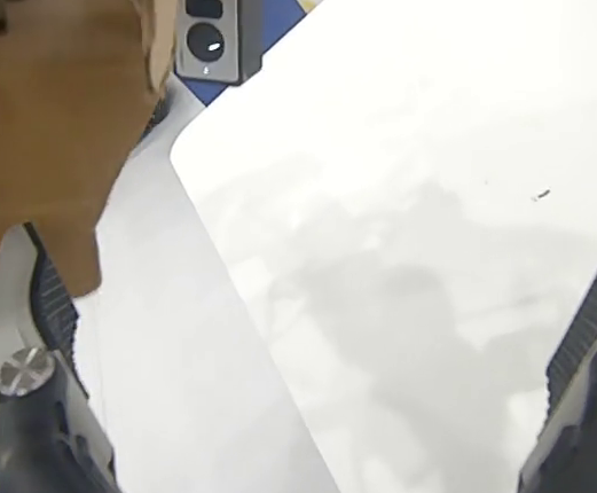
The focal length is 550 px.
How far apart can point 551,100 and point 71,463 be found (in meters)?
0.403

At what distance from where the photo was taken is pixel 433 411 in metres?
0.310

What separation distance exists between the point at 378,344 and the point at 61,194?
26.4 cm

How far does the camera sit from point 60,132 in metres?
0.119

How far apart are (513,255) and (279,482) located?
110.1 cm

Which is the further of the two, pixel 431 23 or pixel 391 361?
pixel 431 23

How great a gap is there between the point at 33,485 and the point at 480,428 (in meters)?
0.262

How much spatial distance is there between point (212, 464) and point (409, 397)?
47.29 inches

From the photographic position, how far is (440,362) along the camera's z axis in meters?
0.323

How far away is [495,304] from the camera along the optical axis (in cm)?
32.5

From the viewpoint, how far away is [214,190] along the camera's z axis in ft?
1.900

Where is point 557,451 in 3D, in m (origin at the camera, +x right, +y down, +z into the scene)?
(0.034, 0.026, 0.072)

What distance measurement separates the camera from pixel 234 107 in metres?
0.668

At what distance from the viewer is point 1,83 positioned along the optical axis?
0.113 m

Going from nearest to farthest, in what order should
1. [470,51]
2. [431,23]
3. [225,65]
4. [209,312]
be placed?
[225,65]
[470,51]
[431,23]
[209,312]

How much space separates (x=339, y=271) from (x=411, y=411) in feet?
0.401

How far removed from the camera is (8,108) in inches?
4.53

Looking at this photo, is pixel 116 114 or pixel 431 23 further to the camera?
pixel 431 23

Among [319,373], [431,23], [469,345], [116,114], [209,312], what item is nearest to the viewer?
[116,114]

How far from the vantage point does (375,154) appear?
464 mm

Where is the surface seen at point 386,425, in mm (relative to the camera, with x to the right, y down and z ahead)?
(53, 101, 320)

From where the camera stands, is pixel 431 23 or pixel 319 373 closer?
pixel 319 373

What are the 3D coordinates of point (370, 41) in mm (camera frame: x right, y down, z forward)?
(84, -221, 575)
